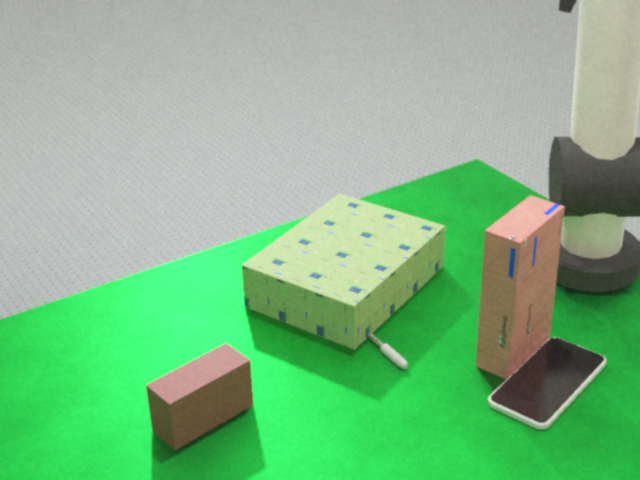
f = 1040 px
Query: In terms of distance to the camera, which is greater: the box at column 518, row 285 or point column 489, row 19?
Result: Probably point column 489, row 19.
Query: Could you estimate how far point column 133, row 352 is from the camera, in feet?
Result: 4.0 ft.
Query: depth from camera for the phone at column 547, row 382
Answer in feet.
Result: About 3.7 ft.
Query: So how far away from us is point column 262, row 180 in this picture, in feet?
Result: Approximately 10.5 ft.
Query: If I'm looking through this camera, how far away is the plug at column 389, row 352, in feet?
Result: About 3.9 ft.
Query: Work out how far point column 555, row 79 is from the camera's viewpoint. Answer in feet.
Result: The camera is 12.5 ft from point column 555, row 79.
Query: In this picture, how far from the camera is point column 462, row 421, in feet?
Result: The camera is 3.6 ft from point column 462, row 421.
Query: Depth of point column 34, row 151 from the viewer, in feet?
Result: Roughly 11.1 ft.
